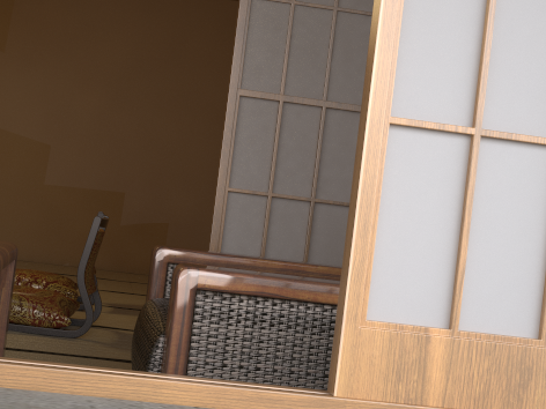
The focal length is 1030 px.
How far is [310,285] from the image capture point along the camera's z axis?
1.92m

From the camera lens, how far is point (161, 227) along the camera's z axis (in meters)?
8.95

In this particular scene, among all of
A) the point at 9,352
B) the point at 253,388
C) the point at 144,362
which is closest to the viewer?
the point at 253,388

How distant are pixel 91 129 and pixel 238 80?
5.95 metres

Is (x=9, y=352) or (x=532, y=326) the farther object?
(x=9, y=352)

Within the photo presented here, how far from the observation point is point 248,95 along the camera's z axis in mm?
3080

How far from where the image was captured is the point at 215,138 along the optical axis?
29.6 ft

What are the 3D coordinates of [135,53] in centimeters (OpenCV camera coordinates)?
(-120, -132, 889)

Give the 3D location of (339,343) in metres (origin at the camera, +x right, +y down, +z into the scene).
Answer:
(0.09, 0.19, 1.42)

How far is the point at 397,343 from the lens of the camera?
1433 millimetres

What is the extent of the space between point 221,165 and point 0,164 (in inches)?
239

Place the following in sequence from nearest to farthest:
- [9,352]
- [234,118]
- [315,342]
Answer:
[315,342] < [234,118] < [9,352]

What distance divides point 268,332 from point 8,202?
7.19m

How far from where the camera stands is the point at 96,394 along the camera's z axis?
1.36 metres

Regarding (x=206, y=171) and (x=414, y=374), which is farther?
(x=206, y=171)

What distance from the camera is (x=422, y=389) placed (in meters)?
1.44

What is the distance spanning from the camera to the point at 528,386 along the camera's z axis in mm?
1466

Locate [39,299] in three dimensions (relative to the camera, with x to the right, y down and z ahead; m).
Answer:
(-1.04, 0.42, 4.52)

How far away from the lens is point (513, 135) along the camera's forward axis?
147cm

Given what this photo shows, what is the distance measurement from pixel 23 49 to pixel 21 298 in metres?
4.72

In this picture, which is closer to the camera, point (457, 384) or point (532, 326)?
point (457, 384)

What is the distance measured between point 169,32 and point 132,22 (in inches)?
13.2

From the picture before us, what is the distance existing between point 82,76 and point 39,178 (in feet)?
3.14
